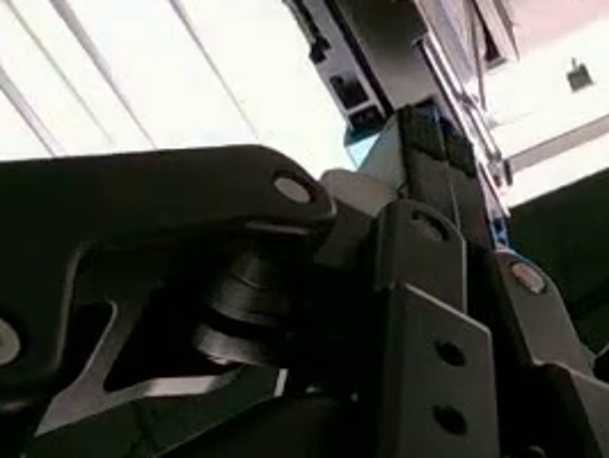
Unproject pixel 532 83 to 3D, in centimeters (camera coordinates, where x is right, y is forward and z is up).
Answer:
(8.8, 34.3, 5.6)

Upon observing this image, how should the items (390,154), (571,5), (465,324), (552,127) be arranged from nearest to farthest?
(465,324), (390,154), (571,5), (552,127)

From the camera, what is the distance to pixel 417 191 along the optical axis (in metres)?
0.139

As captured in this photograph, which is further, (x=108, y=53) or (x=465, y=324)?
(x=108, y=53)

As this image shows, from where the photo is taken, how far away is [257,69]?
0.351 metres

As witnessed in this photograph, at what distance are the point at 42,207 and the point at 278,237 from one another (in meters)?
0.029

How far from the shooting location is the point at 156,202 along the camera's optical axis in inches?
3.94

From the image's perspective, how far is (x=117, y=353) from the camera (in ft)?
0.337

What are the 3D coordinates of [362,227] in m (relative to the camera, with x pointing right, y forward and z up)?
(0.008, 0.127, 0.000)

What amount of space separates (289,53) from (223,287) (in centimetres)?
24.8

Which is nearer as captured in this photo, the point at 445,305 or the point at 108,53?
the point at 445,305

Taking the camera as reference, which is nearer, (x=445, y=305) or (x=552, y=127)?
(x=445, y=305)

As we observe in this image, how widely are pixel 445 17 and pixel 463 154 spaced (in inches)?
2.42

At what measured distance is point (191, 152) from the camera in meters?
0.112

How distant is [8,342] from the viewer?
0.075 m

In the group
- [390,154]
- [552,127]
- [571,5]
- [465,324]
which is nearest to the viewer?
[465,324]

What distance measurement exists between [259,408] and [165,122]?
0.952ft

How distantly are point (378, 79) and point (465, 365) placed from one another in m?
0.099

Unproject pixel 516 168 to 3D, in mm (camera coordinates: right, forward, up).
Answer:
(86, 362, 25)

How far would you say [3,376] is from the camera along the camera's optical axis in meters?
0.071

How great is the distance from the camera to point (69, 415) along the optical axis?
0.096 m

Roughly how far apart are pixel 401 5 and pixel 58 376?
12.1cm

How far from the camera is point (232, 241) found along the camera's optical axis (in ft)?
0.346
